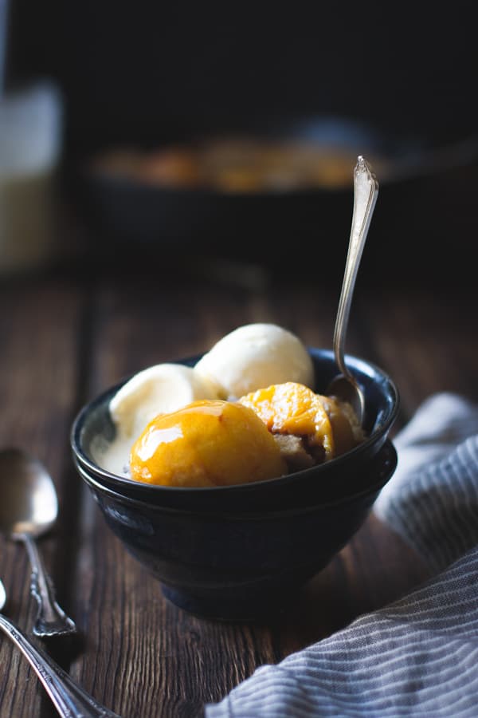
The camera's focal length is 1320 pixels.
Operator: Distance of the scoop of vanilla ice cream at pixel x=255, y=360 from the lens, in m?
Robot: Roughly 0.534 meters.
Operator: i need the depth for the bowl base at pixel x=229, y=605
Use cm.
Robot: Close to 50.9 centimeters.
